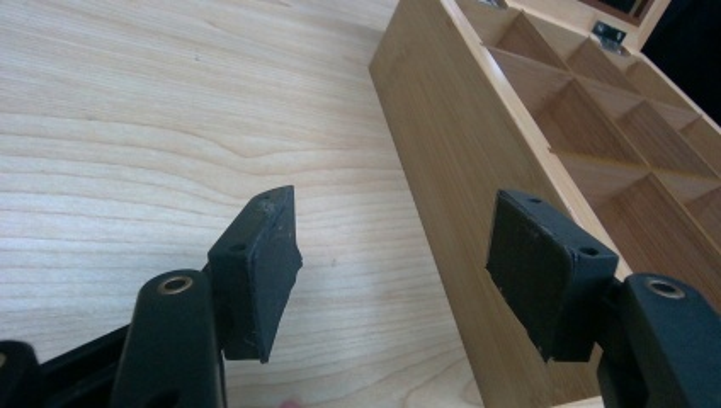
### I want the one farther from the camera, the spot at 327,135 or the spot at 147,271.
The spot at 327,135 lies farther out.

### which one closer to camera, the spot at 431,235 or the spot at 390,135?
It's the spot at 431,235.

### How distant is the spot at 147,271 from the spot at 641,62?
About 378 mm, straight-line.

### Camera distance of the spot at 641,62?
Close to 300 mm.

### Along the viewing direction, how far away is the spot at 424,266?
That's 181 mm.

